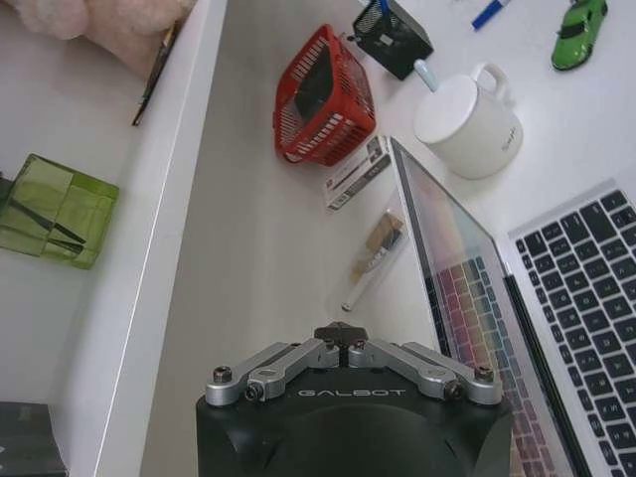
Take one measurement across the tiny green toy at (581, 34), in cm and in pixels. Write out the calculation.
Physical span ≈ 3.8 cm
Edge pixels: (561, 27), (595, 40)
Apparent span = √((595 − 561)² + (40 − 27)²) = 36 px
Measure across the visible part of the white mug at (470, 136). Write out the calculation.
Physical span ≈ 11.0 cm
Edge pixels: (453, 78), (482, 177)
Apparent span = √((482 − 453)² + (177 − 78)²) = 103 px
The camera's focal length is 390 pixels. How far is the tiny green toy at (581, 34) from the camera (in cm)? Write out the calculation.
Depth = focal length × physical span ÷ apparent span = 390 × 3.8 ÷ 36 = 41.2 cm
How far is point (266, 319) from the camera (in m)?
0.513
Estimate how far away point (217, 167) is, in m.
0.585
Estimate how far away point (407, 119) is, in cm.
58.2
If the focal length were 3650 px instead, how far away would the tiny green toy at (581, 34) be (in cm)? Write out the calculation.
Depth = focal length × physical span ÷ apparent span = 3650 × 3.8 ÷ 36 = 385.3 cm
